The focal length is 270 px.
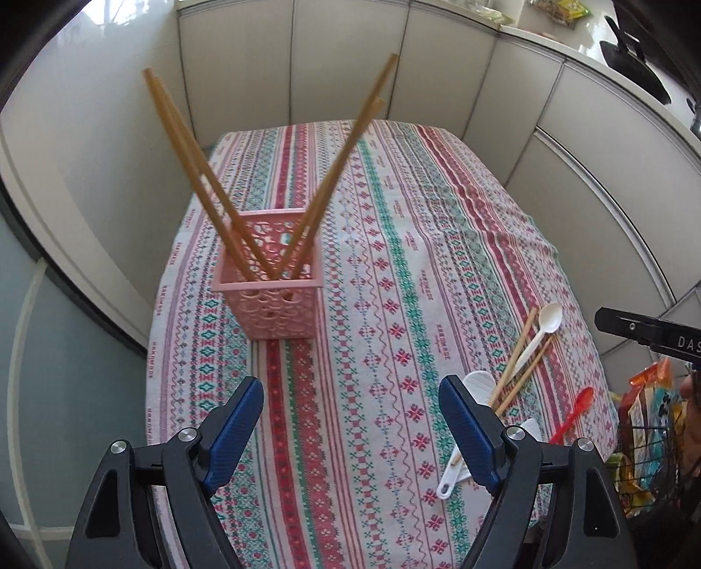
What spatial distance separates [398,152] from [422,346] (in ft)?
1.333

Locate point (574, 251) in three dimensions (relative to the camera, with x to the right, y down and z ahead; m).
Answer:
(0.710, -0.182, 0.633)

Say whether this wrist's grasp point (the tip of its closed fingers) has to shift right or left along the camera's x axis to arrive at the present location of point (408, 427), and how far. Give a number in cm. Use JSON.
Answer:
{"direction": "right", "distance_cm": 5.2}

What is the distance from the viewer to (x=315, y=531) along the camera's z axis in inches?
6.74

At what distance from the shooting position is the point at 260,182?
38.2 cm

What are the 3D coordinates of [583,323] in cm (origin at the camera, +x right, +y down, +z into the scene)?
(37.5, 2.5, 31.7)

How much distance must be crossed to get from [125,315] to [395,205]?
436 mm

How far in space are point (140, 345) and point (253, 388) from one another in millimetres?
363

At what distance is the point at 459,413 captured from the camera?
0.088 metres

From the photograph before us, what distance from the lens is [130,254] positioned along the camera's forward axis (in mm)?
457

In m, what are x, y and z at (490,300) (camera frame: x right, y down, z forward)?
(0.177, -0.009, 0.312)

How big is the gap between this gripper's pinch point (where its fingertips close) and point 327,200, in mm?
132

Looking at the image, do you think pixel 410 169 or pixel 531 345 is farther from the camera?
pixel 410 169

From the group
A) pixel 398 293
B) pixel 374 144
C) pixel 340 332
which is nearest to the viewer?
pixel 340 332

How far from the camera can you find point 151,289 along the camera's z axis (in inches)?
21.85

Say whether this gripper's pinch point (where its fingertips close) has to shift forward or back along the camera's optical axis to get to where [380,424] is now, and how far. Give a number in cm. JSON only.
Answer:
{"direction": "forward", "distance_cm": 9.9}

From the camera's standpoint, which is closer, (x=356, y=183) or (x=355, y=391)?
(x=355, y=391)

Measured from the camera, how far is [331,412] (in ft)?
0.755

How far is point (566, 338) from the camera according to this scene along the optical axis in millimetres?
299

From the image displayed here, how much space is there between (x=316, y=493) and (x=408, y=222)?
0.352 m

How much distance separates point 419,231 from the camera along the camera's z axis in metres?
0.360

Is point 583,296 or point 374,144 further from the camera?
point 583,296

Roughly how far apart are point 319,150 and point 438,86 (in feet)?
2.712

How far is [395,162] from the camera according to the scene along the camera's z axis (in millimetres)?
452

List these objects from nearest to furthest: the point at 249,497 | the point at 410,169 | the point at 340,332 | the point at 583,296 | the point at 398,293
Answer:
1. the point at 249,497
2. the point at 340,332
3. the point at 398,293
4. the point at 410,169
5. the point at 583,296

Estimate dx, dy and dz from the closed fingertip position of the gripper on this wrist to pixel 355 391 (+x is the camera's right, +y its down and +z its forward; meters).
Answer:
(0.004, 0.043, 0.111)

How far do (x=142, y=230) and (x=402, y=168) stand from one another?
24.59 inches
